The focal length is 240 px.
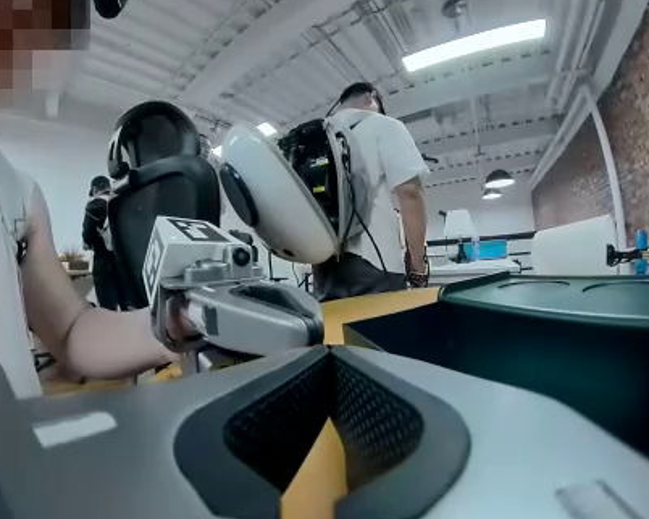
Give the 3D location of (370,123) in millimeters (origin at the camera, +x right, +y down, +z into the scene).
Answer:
(152, -453, 731)

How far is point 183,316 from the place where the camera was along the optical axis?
0.570 feet

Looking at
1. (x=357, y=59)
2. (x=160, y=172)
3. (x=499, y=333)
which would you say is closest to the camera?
(x=499, y=333)

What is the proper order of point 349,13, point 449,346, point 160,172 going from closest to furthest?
point 449,346 < point 160,172 < point 349,13

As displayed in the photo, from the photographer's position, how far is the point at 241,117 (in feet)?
10.99

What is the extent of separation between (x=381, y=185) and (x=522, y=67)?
117.91 inches

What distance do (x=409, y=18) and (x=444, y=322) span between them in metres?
2.77

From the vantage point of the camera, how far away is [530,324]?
0.17 meters

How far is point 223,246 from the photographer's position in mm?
199

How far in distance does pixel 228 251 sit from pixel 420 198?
71.1 cm

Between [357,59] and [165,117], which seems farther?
[357,59]

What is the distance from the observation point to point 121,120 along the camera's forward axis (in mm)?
434

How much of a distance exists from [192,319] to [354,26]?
281.6 cm

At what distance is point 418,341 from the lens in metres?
0.26

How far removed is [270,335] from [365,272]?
65.2 cm

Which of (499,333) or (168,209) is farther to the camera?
(168,209)

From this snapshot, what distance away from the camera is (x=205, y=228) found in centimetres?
22.2

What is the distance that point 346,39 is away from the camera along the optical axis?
1929 millimetres

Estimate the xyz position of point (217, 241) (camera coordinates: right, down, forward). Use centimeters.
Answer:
(-9.2, -1.4, 20.0)

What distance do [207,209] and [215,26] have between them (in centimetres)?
256.2

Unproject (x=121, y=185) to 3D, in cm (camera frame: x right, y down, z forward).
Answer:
(-47.6, -16.1, 46.3)

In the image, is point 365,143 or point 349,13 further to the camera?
point 349,13

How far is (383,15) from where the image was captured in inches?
62.38
